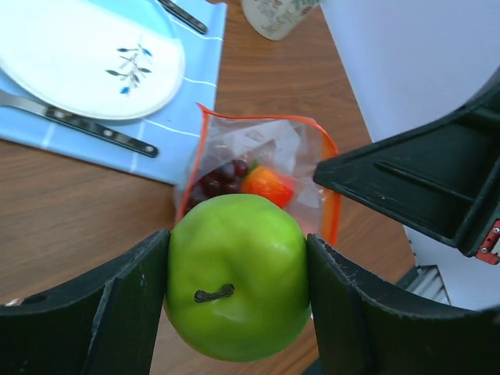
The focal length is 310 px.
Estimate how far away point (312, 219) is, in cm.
19.8
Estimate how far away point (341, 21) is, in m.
0.70
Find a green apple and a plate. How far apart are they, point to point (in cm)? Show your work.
Green apple: pixel (237, 298), depth: about 12.3 cm
Plate: pixel (87, 58), depth: about 32.9 cm
Gap in the image plane: about 25.7 cm
Depth gap = 32.9 - 12.3 = 20.6 cm
Total distance = sqrt(gap in the image plane^2 + depth gap^2) = sqrt(25.7^2 + 20.6^2) = 32.9 cm
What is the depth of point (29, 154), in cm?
28.5
